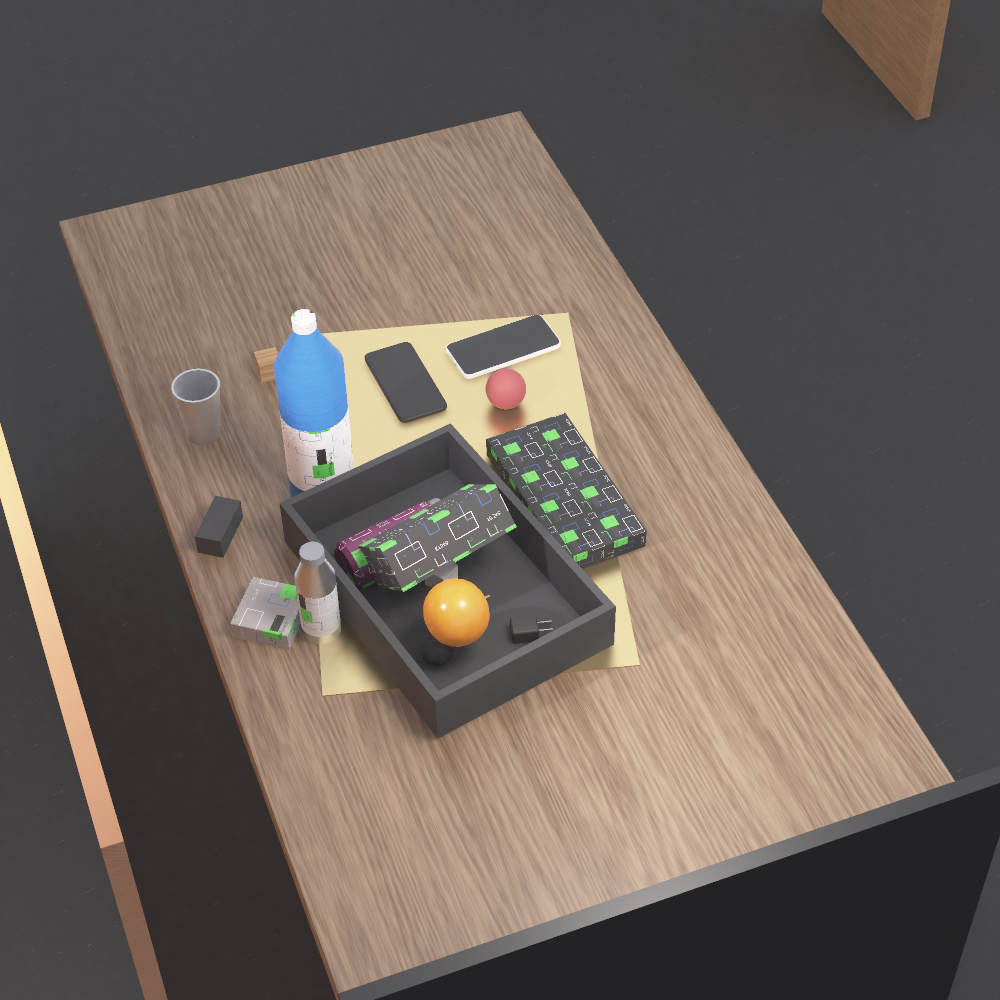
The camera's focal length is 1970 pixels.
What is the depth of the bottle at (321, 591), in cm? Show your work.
Actual size ≈ 4.7 cm
Opposite edges: (297, 595), (336, 590)
Size in pixels = √((336 − 297)² + (595 − 590)²) = 39 px
Depth = focal length × actual size / size in pixels = 1970 × 4.7 / 39 = 237.4 cm
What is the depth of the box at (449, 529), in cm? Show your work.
Actual size ≈ 18.4 cm
Opposite edges: (373, 572), (502, 500)
Size in pixels = √((502 − 373)² + (572 − 500)²) = 148 px
Depth = focal length × actual size / size in pixels = 1970 × 18.4 / 148 = 244.9 cm
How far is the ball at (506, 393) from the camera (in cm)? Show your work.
Actual size ≈ 5.5 cm
Opposite edges: (506, 368), (506, 408)
Size in pixels = 408 − 368 = 40 px
Depth = focal length × actual size / size in pixels = 1970 × 5.5 / 40 = 270.9 cm
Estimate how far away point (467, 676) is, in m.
2.34
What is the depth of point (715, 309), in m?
3.84
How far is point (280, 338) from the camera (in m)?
2.86
